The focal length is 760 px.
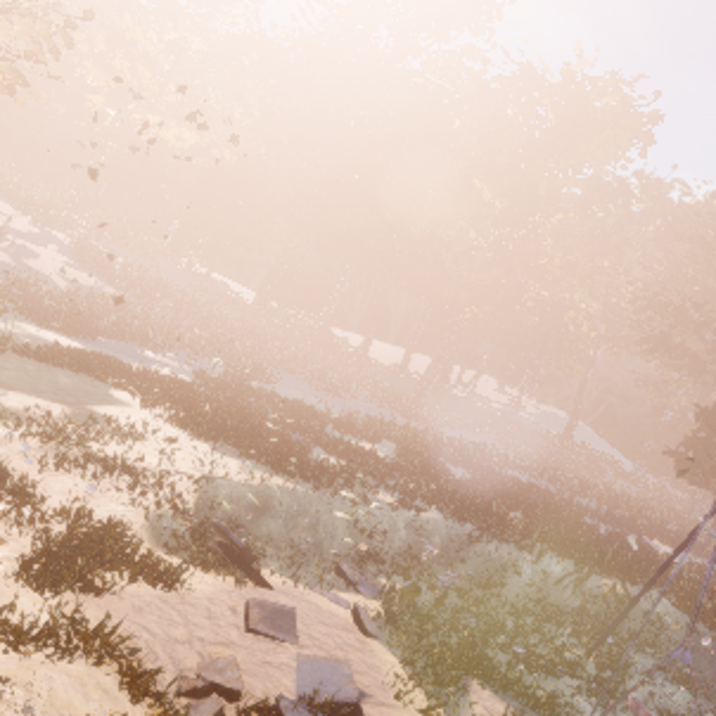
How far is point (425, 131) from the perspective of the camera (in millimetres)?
63449

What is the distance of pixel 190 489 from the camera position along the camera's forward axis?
18.2 metres

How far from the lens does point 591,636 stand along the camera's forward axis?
67.4 feet

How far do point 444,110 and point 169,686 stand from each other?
65.9m

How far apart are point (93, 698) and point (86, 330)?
27.9m

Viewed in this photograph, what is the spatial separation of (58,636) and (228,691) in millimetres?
2414

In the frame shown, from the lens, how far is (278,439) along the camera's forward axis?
25484 millimetres

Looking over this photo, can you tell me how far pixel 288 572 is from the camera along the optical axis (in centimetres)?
1749

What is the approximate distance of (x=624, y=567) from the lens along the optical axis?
24.9 metres

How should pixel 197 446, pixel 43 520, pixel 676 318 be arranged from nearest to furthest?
pixel 43 520
pixel 197 446
pixel 676 318

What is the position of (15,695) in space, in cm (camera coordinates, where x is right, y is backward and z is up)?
(-371, -932, -369)

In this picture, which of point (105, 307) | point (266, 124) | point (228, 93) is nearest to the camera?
point (105, 307)

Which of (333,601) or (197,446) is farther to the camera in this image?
(197,446)

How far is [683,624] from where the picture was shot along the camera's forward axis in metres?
21.9

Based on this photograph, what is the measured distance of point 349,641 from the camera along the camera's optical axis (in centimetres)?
1486

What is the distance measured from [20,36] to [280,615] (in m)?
27.3

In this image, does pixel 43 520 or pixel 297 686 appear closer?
pixel 297 686

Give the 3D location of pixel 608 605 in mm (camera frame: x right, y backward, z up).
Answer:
(7546, -22485, -7293)

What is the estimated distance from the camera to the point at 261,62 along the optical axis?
66.8 m

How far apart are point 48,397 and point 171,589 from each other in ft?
35.0

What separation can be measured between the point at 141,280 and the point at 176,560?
39.7 m

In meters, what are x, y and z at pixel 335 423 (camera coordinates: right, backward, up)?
(-0.87, -38.06, -3.04)

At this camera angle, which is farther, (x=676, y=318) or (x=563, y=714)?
(x=676, y=318)
